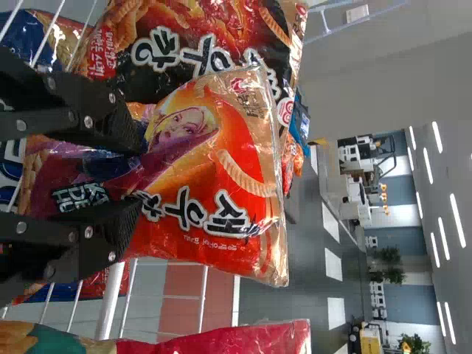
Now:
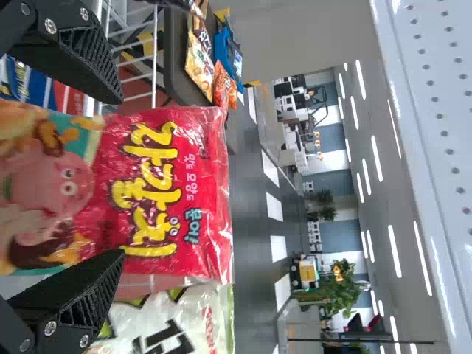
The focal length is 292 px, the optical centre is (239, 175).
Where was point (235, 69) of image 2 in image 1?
[302, 133]
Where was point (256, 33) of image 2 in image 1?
[325, 94]
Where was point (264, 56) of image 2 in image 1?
[332, 116]
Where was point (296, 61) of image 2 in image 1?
[367, 121]
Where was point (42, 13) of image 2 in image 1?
on the gripper
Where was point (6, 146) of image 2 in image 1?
out of view
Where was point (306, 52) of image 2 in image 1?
[379, 113]
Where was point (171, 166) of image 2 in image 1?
out of view
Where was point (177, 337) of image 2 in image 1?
out of view
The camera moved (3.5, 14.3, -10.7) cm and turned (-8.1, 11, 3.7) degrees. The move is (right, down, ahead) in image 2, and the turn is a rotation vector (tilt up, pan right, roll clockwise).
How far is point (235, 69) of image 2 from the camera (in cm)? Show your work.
Match in image 1: (302, 133)
Lens distortion: small
Corrected for the turn = (302, 133) rotated by (8.1, -11, -3.7) degrees = (242, 89)
Shift in y = 89 - 69 = 20 px
Pixels from centre = 89 - 175 = -86 px
Depth = (focal length * move down - pixels from centre * move ahead) / shift = (292 * 14.3 - (-86) * (-10.7)) / 20 = (4175.6 - 920.2) / 20 = 3255.4 / 20 = 162.8 cm
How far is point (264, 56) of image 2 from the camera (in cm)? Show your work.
Match in image 1: (332, 116)
Lens distortion: small
Corrected for the turn = (332, 116) rotated by (8.1, -11, -3.7) degrees = (270, 71)
Shift in y = 71 - 56 = 15 px
Pixels from centre = 71 - 175 = -104 px
Depth = (focal length * move down - pixels from centre * move ahead) / shift = (292 * 14.3 - (-104) * (-10.7)) / 15 = (4175.6 - 1112.8) / 15 = 3062.8 / 15 = 204.2 cm
